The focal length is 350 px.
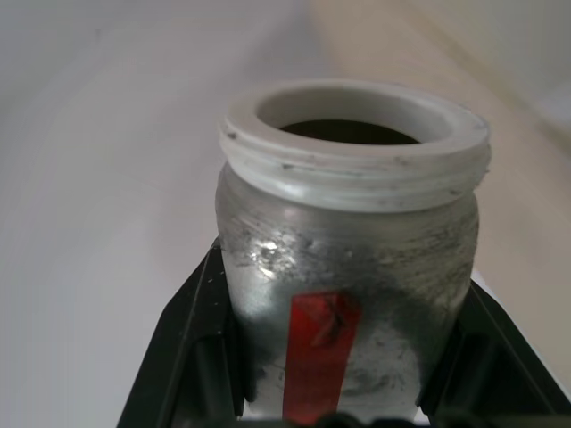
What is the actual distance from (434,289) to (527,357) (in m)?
0.02

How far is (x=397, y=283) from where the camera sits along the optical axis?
2.15 inches

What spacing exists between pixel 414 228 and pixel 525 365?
30 mm

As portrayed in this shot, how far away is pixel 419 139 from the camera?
0.07 metres

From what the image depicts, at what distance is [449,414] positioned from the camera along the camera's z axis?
4.9 centimetres

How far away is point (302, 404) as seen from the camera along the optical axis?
0.06 m

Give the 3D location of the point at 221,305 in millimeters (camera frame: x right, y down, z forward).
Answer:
(-12, 16, 64)

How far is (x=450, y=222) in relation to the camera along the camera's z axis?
0.06 metres

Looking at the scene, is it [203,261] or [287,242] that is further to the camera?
[203,261]

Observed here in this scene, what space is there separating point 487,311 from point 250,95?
60mm

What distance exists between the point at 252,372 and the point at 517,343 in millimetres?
47

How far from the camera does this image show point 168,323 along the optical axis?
62 mm

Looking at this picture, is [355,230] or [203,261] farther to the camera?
[203,261]

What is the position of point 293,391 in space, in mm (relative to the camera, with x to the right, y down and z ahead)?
(1, 31, 62)

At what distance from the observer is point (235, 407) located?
2.70 inches

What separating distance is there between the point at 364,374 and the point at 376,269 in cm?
2.0

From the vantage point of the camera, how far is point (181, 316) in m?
0.06

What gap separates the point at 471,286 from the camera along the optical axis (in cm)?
7.1

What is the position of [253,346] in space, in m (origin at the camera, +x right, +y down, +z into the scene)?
(-0.006, 0.023, 0.062)

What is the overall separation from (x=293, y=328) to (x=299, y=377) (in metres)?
0.01
